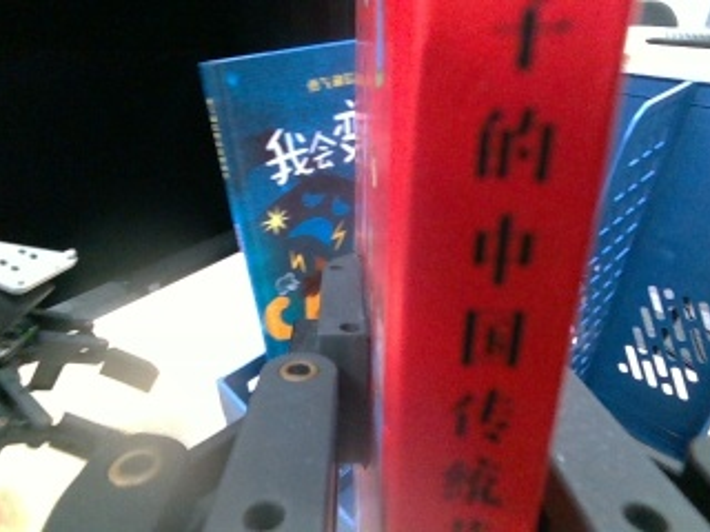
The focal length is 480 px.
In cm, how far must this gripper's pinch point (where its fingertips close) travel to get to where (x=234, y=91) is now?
20.9

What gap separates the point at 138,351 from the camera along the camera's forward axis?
1.632 feet

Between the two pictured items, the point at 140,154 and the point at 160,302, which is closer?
the point at 160,302

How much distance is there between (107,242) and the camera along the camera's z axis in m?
0.75

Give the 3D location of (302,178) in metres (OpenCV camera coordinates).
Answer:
(-0.035, -0.058, 0.318)

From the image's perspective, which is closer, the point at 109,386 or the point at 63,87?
the point at 109,386

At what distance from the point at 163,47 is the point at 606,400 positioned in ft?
2.33

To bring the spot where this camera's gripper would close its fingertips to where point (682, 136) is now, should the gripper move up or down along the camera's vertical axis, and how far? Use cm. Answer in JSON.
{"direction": "up", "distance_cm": 8.7}

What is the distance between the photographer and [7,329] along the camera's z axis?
28.4 cm

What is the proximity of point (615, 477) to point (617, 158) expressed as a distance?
0.759 ft

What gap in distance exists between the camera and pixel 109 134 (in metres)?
0.69

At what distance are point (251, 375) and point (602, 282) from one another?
254mm

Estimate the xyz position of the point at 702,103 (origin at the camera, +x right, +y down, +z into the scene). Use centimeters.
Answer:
(20.7, -9.7, 29.0)

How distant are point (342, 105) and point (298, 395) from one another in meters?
0.28

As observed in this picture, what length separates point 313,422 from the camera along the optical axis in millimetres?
62

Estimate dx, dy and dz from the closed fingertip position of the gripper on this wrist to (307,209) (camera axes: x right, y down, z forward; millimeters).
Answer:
(-39, -45, 215)

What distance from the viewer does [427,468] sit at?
4.8cm

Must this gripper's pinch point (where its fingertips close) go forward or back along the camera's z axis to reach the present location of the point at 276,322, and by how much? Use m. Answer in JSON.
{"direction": "forward", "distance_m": 0.229}

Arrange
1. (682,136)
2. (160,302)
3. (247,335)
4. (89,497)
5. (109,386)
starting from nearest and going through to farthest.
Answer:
(89,497), (682,136), (109,386), (247,335), (160,302)

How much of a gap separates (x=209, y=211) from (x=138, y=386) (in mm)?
520

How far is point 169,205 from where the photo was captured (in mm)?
794

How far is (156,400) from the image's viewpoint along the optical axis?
44.2 centimetres

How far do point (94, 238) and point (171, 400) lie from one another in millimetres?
407

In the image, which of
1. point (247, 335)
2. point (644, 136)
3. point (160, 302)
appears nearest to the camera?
point (644, 136)

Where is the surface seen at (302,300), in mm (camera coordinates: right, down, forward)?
(-38, 25, 349)

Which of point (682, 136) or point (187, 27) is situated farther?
point (187, 27)

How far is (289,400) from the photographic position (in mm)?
66
